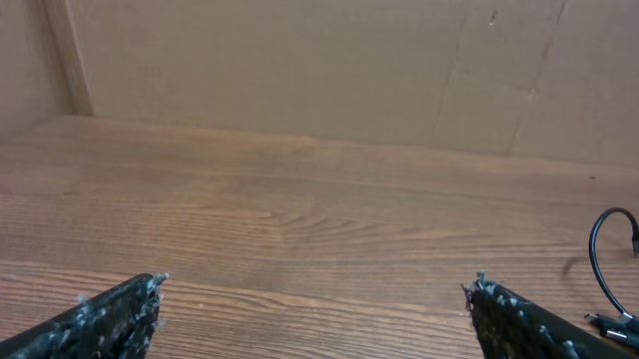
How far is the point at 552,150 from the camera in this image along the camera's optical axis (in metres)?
0.604

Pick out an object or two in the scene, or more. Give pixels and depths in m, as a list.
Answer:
- brown cardboard wall (299,69): 0.573 m

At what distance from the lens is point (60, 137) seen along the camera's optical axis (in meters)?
0.559

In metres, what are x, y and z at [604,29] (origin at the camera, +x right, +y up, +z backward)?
(0.445, 0.236, -0.504)

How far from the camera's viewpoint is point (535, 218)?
1.418 ft

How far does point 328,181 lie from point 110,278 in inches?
11.46

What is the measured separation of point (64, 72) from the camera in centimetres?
61.4

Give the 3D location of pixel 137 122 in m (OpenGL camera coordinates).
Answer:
(-0.363, 0.115, -0.638)

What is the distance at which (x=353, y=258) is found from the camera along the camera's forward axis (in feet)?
1.140

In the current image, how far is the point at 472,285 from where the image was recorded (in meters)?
0.319

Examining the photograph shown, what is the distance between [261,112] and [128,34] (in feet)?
0.871

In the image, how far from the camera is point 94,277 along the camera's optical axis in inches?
11.93

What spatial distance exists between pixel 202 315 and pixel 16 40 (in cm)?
61.3

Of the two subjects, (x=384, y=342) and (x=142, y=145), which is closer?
(x=384, y=342)

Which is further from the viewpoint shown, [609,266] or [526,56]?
[526,56]

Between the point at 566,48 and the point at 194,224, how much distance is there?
24.59 inches

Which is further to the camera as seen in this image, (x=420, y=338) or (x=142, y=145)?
(x=142, y=145)

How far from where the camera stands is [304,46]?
553mm
